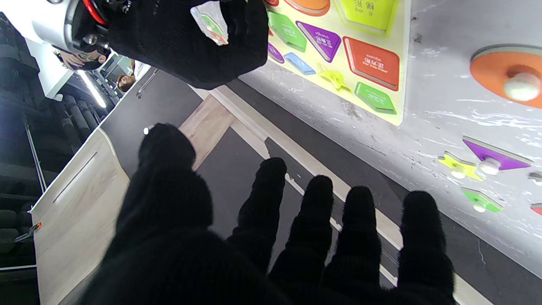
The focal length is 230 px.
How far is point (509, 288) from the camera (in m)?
0.39
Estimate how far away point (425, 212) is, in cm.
11.3
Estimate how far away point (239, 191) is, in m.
0.70
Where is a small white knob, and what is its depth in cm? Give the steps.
Location: (522, 86)
Opposite edges: (522, 73), (522, 101)
Apparent size = 101 - 73 = 28 px
Real size: about 1.4 cm
Depth = focal length * real size / apparent size = 230 * 1.4 / 28 = 11.5 cm
